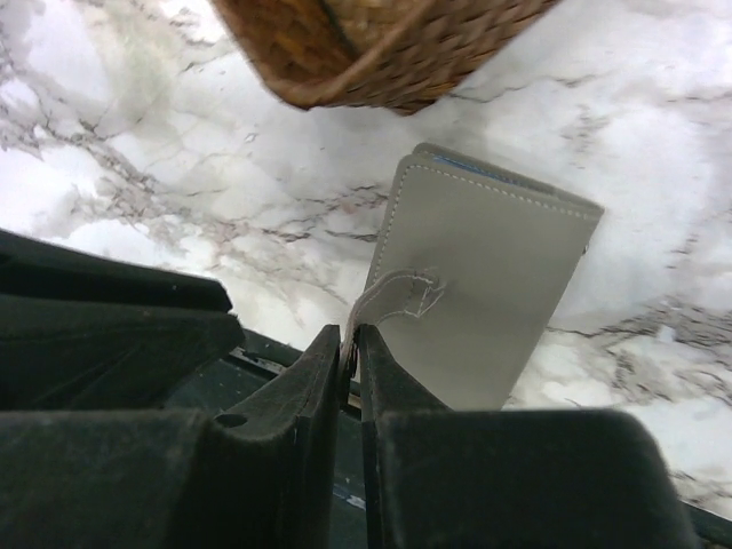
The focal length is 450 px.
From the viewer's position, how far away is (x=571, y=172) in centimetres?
17.0

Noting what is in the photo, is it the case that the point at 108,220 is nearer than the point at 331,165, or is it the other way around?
the point at 331,165

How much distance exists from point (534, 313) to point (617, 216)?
0.156ft

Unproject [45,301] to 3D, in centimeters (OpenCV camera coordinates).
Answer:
(-8.5, 0.6, 11.7)

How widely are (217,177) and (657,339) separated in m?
0.23

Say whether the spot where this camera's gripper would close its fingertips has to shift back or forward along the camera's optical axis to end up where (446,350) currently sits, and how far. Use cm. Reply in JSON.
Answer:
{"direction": "forward", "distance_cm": 4.0}

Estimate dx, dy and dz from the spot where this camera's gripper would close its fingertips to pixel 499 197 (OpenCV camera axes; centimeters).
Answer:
(5.3, -4.8, 1.2)

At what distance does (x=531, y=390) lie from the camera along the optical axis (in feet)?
0.68

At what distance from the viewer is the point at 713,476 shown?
0.600ft

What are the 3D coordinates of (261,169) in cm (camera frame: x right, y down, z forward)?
(-5.6, -5.6, 23.3)

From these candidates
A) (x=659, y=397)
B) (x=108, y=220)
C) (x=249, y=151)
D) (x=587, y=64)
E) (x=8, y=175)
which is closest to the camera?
(x=587, y=64)

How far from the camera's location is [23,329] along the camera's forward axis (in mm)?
108

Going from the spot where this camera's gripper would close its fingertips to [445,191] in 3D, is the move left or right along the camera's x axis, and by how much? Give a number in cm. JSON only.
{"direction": "right", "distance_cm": 3.4}

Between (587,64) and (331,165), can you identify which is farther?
(331,165)

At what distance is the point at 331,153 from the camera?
0.697 feet

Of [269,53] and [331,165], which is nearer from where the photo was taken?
[269,53]

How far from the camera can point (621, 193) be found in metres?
0.17

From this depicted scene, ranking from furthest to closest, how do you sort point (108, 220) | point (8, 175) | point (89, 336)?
point (8, 175) → point (108, 220) → point (89, 336)

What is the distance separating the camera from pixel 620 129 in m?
0.16

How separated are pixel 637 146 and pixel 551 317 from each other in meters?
0.07

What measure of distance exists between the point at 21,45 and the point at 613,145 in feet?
1.15

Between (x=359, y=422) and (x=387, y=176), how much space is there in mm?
144

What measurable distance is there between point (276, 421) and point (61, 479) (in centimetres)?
4.4

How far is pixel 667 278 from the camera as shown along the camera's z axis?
16.7 centimetres

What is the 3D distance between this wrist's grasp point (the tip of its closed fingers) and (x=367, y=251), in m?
0.08

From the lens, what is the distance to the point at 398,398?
8.5 centimetres

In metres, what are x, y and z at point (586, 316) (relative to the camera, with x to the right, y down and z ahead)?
(0.090, 0.016, 0.185)
